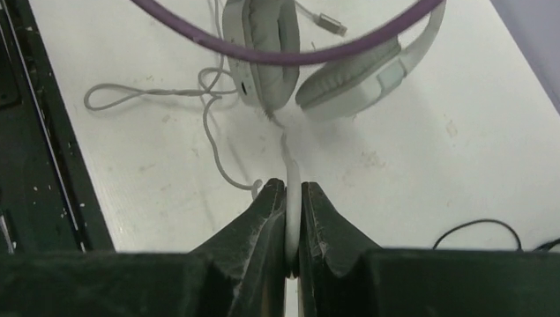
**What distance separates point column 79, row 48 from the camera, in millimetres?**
Roughly 513 millimeters

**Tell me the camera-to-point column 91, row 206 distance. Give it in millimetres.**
Roughly 468 millimeters

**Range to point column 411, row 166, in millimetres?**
Roughly 547 millimeters

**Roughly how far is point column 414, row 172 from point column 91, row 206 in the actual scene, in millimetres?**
Roughly 427 millimeters

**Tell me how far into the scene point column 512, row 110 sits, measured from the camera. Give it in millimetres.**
Roughly 599 millimeters

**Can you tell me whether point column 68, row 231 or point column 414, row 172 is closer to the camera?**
Point column 68, row 231

